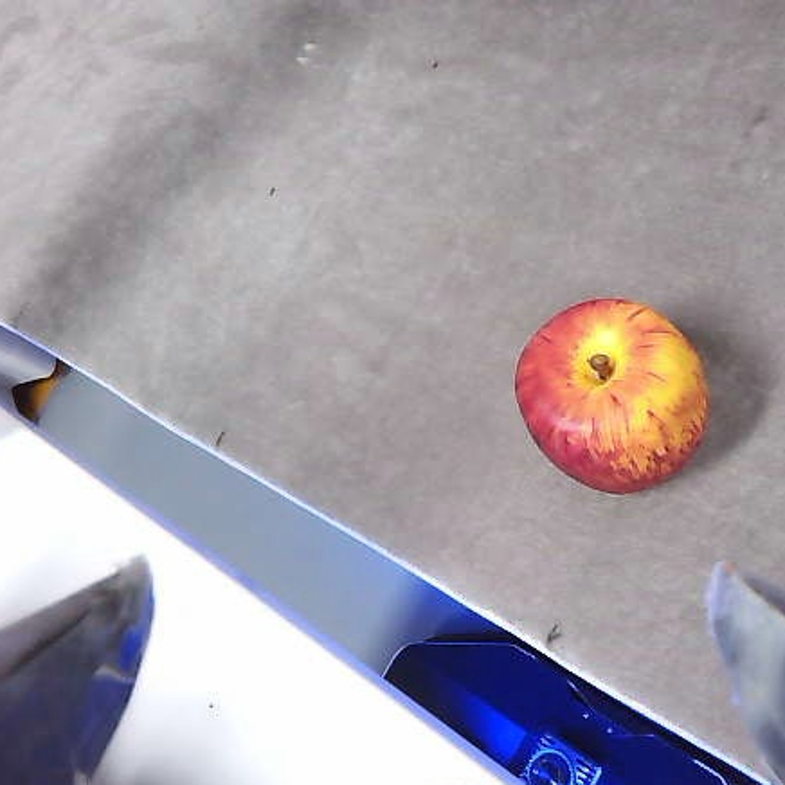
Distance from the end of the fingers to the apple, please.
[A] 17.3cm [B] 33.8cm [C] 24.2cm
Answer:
[A]
